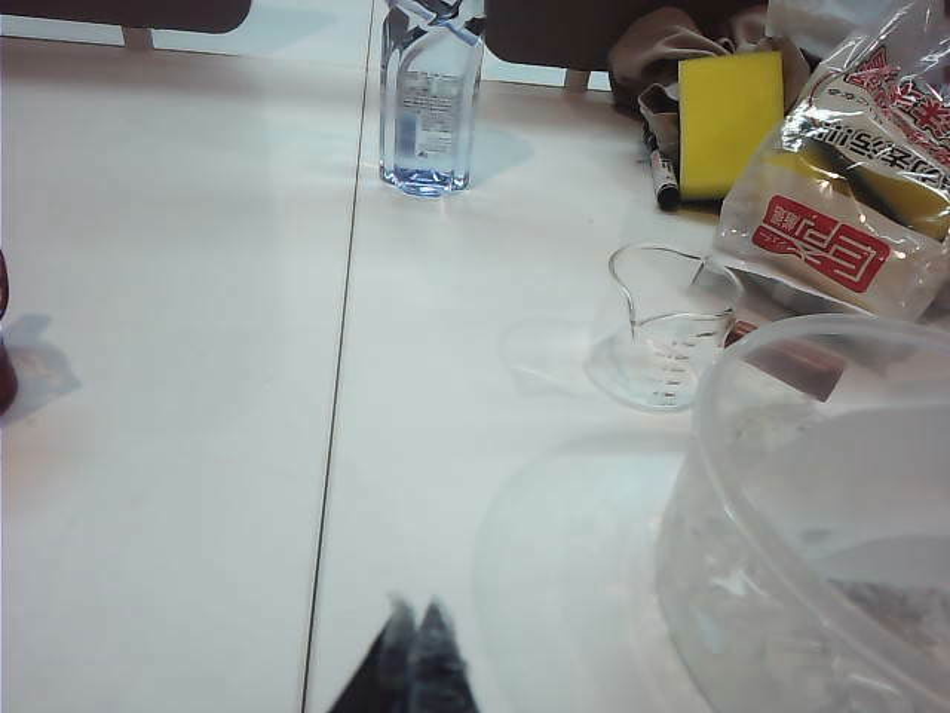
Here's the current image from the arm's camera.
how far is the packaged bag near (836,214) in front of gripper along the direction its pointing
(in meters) The packaged bag near (836,214) lies ahead of the gripper tips, along the gripper axis, by 0.270 m.
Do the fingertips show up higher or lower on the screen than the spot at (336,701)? The fingertips are higher in the picture.
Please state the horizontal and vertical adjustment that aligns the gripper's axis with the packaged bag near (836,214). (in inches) In the gripper frame, pointing the fingers straight at the packaged bag near (836,214) calls for a shift of 7.1 in to the right and 1.5 in down.
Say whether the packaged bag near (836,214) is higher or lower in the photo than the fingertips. In the photo, the packaged bag near (836,214) appears higher than the fingertips.
